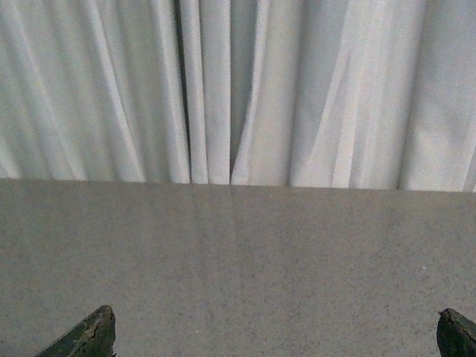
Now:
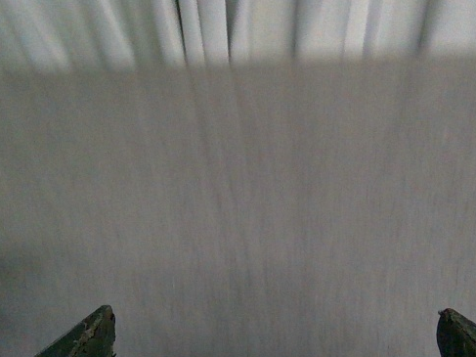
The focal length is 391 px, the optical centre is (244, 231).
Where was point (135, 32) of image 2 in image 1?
[148, 158]
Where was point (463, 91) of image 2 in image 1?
[439, 227]
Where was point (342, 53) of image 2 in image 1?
[331, 187]
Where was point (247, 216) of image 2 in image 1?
[239, 331]
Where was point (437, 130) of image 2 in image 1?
[418, 260]
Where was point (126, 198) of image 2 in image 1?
[122, 305]
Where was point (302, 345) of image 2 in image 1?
out of view
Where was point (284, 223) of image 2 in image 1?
[274, 340]
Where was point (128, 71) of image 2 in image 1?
[137, 190]
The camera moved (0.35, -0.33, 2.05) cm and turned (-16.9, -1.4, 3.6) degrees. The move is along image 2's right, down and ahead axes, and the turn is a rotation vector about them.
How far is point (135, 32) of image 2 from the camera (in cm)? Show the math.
Same point in image 1: (148, 158)
Lens distortion: small
With the camera's turn undone = (148, 158) rotated by (16.9, 1.4, -3.6) degrees = (140, 36)
Shift in x = 140 - 135 = 5 px, too small to triangulate
Depth by eye ≈ 61.3 cm
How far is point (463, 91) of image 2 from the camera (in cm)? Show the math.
Same point in image 1: (439, 227)
Lens distortion: small
With the camera's turn undone = (439, 227) rotated by (16.9, 1.4, -3.6) degrees = (458, 93)
Shift in x = 458 - 463 = -5 px, too small to triangulate
Depth by eye ≈ 48.4 cm
